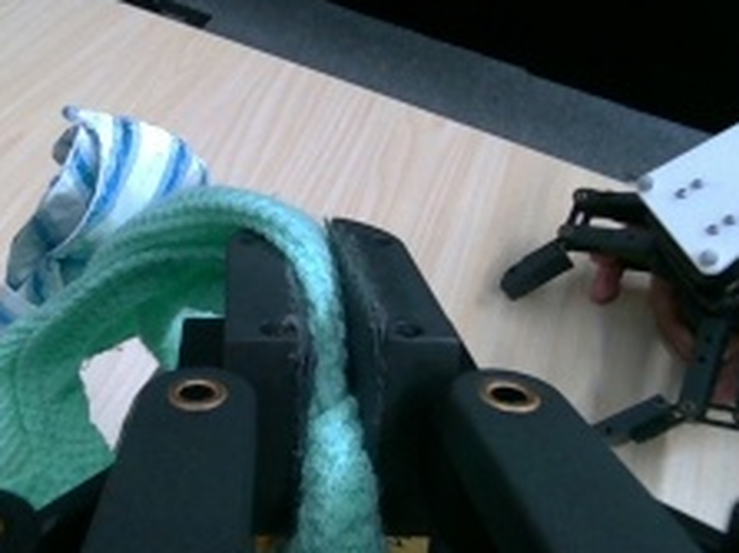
Question: Depth estimate for the surface at x=604, y=276, please. Roughly is fine.
Answer: 45 cm, roughly.

Question: Depth estimate for the surface at x=548, y=110, please. Roughly is fine.
Answer: 165 cm, roughly.

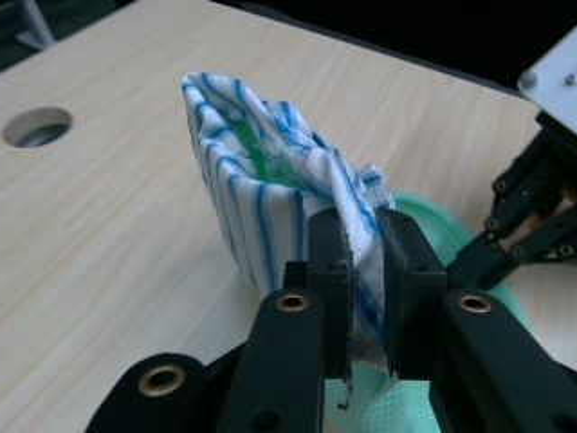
Question: Depth estimate for the surface at x=91, y=127, please. Roughly is fine.
Answer: 33 cm, roughly.

Question: Depth estimate for the surface at x=496, y=116, please. Roughly is fine.
Answer: 34 cm, roughly.

